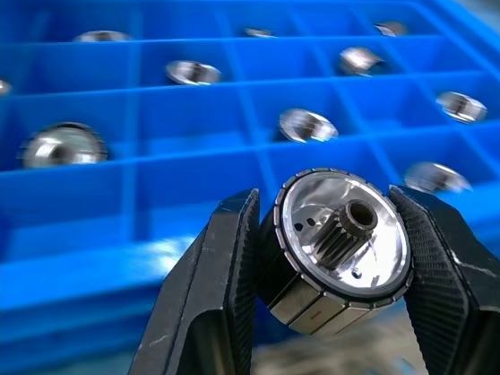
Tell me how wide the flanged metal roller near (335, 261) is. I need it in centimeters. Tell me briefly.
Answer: Maybe 3.4 cm.
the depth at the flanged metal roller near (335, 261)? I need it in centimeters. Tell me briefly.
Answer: Close to 7.6 cm.
